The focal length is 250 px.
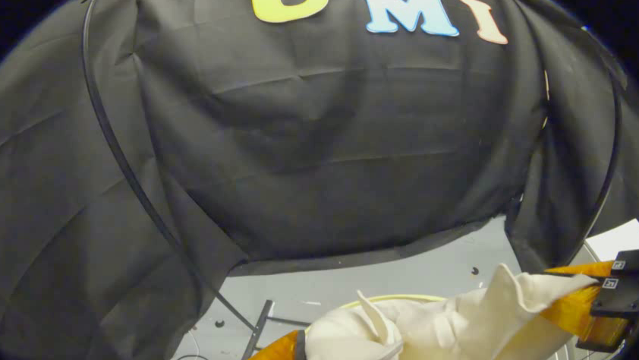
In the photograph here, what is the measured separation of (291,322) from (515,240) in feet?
4.34

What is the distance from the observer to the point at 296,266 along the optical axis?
1172 mm

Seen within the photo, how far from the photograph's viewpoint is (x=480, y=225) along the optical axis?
116.4cm

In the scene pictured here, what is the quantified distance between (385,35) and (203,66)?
0.58 meters

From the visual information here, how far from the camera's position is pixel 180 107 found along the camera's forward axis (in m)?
0.71

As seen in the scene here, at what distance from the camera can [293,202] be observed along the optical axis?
96.6 cm

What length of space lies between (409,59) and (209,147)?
2.497 feet

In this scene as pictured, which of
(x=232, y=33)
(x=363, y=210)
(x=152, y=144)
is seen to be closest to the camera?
(x=232, y=33)

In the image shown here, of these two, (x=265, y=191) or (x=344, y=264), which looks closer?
(x=265, y=191)

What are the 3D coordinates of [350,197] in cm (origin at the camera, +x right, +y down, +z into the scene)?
(12.4, 8.0, 96.4)

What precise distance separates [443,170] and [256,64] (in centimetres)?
82.1

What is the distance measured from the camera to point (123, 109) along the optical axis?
0.62m

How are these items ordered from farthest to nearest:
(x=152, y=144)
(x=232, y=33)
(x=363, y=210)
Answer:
1. (x=363, y=210)
2. (x=152, y=144)
3. (x=232, y=33)

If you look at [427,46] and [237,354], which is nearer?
[427,46]

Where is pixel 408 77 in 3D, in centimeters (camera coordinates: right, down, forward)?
(28.9, -38.5, 69.3)

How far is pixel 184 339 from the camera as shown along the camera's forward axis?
81.6 centimetres

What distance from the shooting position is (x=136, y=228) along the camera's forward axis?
686 mm

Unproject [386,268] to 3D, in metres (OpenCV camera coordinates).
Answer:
(0.340, 0.487, 1.094)

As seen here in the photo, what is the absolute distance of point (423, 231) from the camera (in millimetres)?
1122

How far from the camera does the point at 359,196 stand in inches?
37.85

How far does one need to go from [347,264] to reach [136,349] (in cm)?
113.6

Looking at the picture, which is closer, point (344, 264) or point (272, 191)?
point (272, 191)

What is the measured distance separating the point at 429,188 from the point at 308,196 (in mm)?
513
